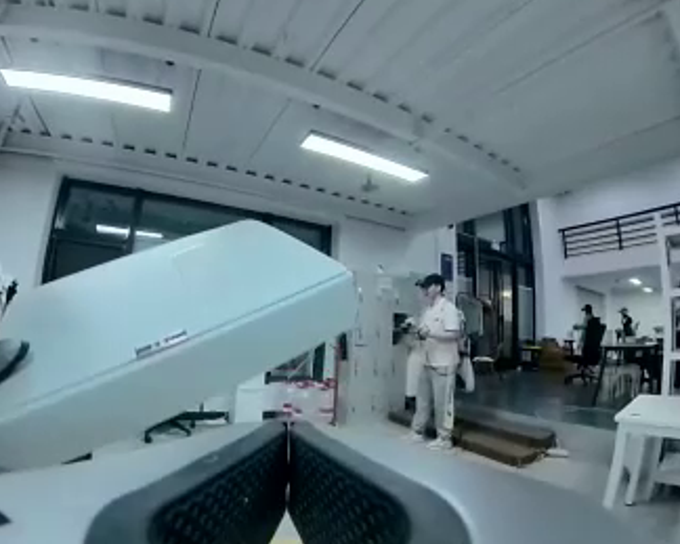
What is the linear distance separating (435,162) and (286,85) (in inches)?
81.08

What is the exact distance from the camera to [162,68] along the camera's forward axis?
6.351 ft

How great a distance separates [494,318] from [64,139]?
288.42 inches

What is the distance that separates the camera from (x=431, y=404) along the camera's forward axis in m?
3.41

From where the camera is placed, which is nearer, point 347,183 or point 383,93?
point 383,93

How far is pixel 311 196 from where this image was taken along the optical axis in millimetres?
4372

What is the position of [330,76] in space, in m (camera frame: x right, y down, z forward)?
(-0.035, -1.483, 2.167)

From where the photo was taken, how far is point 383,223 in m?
5.02

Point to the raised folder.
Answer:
(160, 332)

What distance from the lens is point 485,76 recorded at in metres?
2.08

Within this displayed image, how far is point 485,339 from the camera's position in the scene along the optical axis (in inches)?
224.31

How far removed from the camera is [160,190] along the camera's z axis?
358.7 cm

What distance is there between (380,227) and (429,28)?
343.8 cm

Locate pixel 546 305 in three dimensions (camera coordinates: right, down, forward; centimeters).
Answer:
(436.2, 70.8, 619.1)

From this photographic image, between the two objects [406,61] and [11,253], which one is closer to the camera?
[406,61]

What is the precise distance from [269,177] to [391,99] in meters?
2.11

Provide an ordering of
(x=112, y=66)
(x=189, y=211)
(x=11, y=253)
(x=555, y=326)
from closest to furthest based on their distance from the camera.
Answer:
(x=112, y=66) → (x=11, y=253) → (x=189, y=211) → (x=555, y=326)

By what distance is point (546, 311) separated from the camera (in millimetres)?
6179
